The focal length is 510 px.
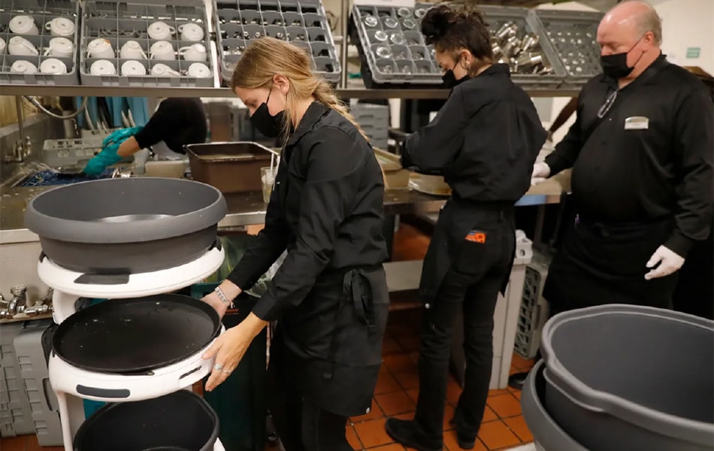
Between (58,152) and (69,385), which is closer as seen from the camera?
(69,385)

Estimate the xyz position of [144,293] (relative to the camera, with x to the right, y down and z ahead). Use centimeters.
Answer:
(-43, 14, 101)

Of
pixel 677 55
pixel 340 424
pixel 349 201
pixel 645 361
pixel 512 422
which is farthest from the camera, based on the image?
pixel 677 55

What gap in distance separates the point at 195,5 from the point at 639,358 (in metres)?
2.12

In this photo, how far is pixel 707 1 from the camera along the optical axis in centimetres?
376

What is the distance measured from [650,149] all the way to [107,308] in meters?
1.85

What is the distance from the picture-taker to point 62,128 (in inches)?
131

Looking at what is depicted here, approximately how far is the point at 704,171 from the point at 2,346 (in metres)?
2.60

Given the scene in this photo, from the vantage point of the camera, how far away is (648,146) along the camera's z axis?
1826 mm

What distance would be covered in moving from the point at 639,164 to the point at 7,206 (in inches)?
91.7

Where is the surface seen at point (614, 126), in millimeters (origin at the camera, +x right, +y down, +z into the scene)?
(966, -371, 1896)

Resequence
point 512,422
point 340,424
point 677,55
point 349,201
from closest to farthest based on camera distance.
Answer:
point 349,201, point 340,424, point 512,422, point 677,55

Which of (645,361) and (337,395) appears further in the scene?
(337,395)

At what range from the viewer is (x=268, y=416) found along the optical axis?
80.7 inches

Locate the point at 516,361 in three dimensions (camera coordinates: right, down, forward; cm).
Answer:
(84, 72, 266)

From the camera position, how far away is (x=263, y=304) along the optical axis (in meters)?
1.19

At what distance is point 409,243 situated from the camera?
4246mm

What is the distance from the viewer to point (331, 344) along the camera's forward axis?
54.2 inches

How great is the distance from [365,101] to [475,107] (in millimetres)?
3156

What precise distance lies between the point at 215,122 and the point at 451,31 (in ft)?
10.1

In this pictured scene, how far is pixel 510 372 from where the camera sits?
8.35ft

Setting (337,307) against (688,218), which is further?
(688,218)

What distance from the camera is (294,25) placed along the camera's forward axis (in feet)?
7.27
